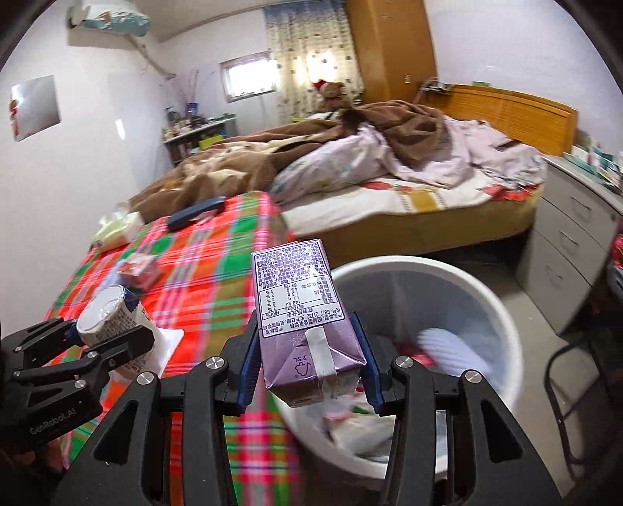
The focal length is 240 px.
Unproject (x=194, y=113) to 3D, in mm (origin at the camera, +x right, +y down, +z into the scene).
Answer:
(-1267, -1640, 2152)

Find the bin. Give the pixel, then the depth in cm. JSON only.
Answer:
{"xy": [502, 311], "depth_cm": 17.9}

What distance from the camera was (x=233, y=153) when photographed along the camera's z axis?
3.053 feet

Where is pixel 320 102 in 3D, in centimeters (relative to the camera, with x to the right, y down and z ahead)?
(16.8, -170.9, 223.5)

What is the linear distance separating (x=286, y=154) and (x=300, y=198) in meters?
0.149

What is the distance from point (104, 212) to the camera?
119.3cm

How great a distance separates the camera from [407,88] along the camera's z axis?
1528mm

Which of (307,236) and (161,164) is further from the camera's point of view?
(161,164)

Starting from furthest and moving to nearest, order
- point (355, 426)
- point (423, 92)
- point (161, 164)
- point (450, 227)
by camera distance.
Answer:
1. point (161, 164)
2. point (423, 92)
3. point (450, 227)
4. point (355, 426)

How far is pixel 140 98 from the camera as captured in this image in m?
1.479

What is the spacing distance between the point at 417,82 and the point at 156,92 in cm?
257.6

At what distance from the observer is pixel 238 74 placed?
2.028m

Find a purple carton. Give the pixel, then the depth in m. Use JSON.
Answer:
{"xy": [300, 307], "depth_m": 0.091}

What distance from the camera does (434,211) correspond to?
615 millimetres

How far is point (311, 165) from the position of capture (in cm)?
68.0

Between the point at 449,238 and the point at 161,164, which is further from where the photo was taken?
the point at 161,164

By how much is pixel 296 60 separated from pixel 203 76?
1.057 metres

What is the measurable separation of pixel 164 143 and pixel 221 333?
100.03 inches

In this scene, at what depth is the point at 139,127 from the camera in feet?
5.061
